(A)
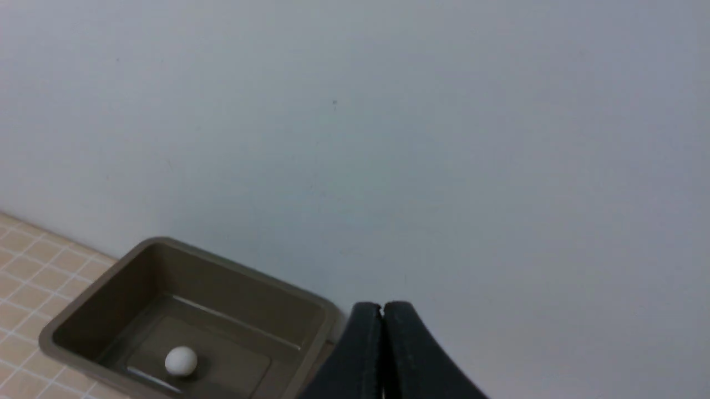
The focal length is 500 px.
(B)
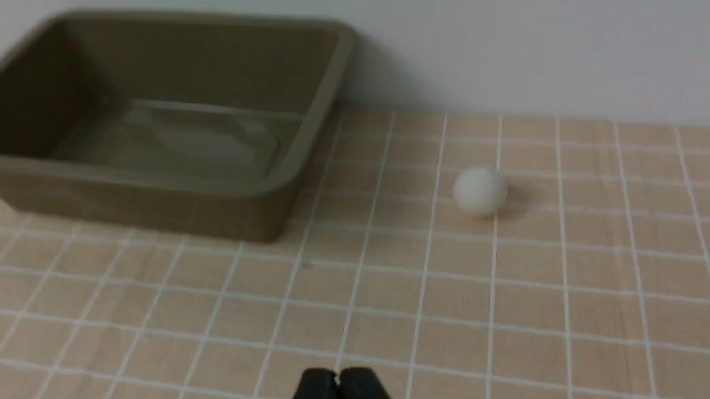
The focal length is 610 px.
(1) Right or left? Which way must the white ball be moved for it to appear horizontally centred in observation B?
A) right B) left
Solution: B)
